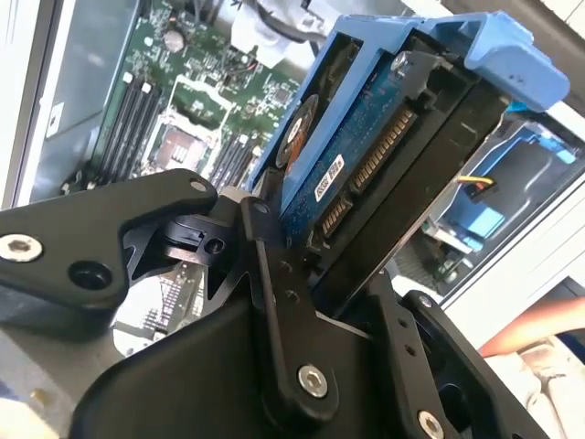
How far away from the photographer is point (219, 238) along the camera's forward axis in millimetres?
103

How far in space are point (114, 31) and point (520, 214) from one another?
0.42 metres

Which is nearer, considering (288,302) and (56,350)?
(56,350)

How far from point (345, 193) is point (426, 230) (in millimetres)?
337

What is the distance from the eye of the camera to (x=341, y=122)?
0.367 feet

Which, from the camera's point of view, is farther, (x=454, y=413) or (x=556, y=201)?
(x=556, y=201)

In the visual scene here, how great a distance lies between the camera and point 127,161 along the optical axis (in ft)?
1.45

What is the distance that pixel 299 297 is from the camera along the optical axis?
0.268 ft

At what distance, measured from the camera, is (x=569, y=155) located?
294mm

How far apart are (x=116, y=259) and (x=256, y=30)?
28.4 cm

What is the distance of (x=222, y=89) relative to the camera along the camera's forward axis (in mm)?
401

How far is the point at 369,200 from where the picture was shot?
0.297ft

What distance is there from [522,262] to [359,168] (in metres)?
0.60

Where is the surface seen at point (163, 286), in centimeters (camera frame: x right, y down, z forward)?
(-17.7, 8.7, 48.8)

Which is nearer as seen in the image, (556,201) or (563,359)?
(556,201)

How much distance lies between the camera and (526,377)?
2.691 ft

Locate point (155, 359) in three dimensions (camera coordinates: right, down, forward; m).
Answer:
(-0.023, 0.023, 0.061)

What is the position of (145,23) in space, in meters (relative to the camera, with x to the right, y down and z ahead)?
(-0.152, -0.205, 0.368)

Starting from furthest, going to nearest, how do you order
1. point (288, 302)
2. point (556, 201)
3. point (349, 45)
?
point (556, 201) → point (349, 45) → point (288, 302)

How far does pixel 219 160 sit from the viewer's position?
443mm

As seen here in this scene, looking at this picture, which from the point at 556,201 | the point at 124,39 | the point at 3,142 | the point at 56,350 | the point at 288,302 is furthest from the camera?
the point at 124,39

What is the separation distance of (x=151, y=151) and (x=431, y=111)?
16.29 inches

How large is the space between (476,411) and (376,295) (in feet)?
0.12
